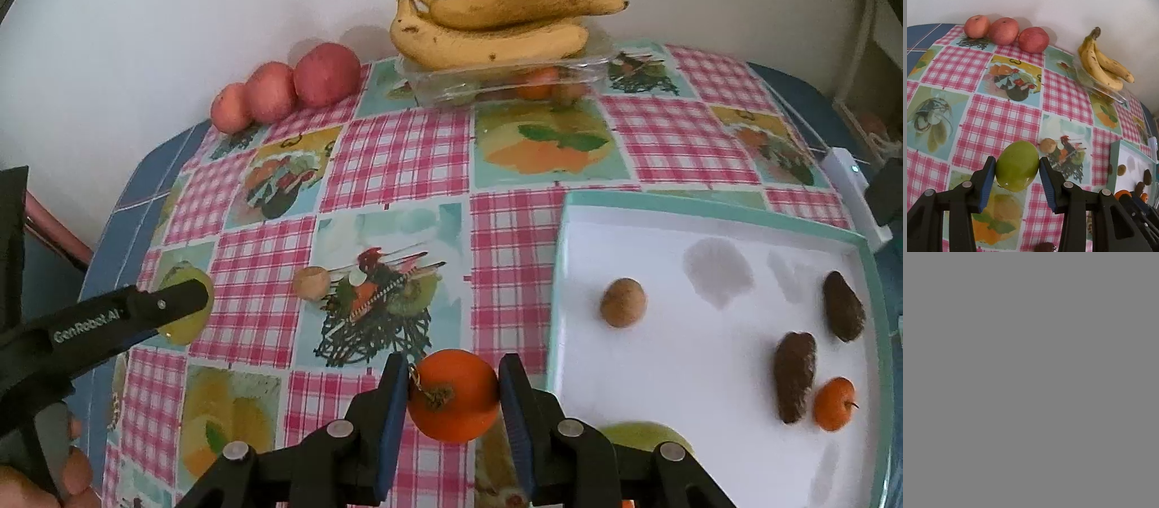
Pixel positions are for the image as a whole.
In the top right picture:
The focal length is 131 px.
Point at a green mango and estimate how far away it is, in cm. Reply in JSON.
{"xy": [1017, 166], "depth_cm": 10.3}
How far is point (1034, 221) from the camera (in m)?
0.162
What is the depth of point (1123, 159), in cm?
24.3
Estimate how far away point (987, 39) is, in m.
0.295
